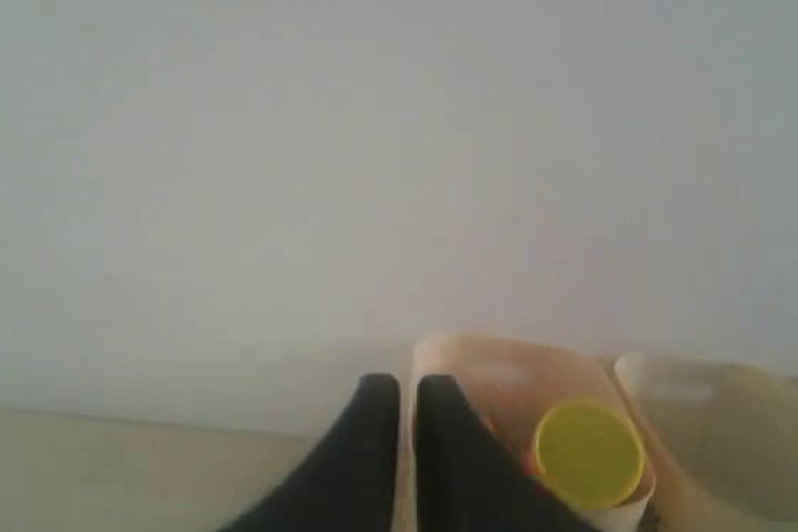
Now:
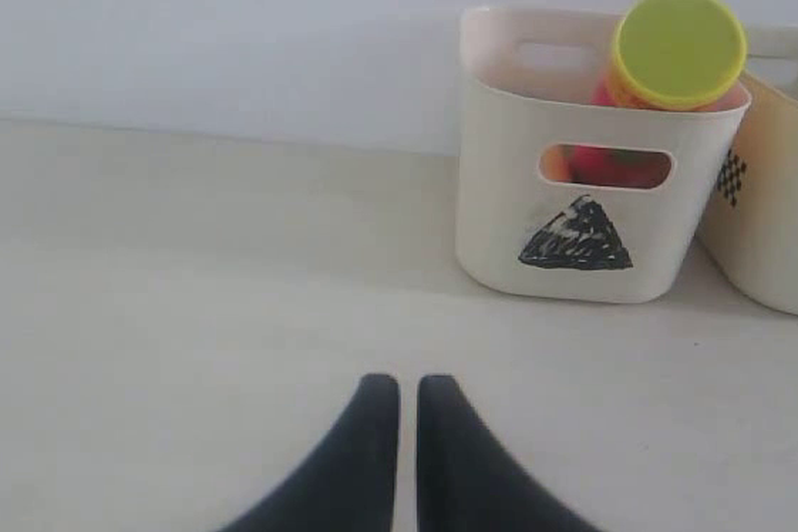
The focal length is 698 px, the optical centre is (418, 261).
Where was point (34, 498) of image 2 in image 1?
out of view
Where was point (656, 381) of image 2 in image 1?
out of view
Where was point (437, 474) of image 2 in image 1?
on the gripper
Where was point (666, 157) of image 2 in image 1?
out of view
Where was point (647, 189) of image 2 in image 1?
out of view
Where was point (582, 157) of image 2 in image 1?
hidden
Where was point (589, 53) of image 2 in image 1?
[528, 371]
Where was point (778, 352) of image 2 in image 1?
out of view
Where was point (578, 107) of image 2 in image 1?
hidden
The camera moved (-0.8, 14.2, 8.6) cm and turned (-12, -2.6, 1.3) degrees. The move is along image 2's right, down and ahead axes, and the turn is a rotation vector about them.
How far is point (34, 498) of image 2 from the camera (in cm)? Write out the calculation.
Match in image 1: out of view, so can't triangulate
Estimated depth ≈ 31.5 cm
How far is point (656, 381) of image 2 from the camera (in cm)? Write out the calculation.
Match in image 1: out of view, so can't triangulate
Estimated depth ≈ 40.8 cm
